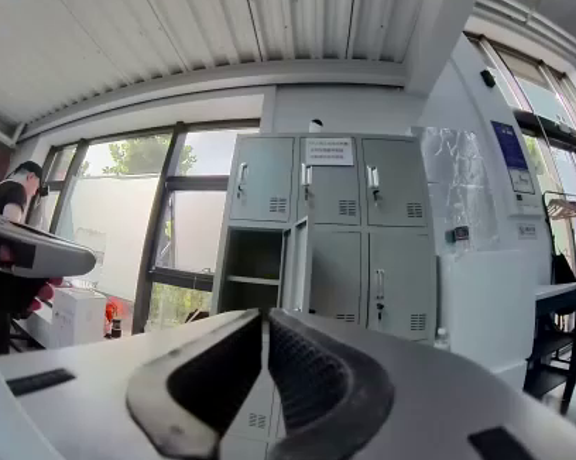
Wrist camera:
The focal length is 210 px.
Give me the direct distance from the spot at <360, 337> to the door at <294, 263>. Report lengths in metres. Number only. 0.631
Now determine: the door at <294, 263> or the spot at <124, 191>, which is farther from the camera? spot at <124, 191>
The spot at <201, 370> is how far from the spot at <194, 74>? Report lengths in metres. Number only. 2.226
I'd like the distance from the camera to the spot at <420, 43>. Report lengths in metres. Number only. 1.096
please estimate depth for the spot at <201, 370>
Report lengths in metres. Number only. 0.067
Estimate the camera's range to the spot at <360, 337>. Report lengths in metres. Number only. 0.082
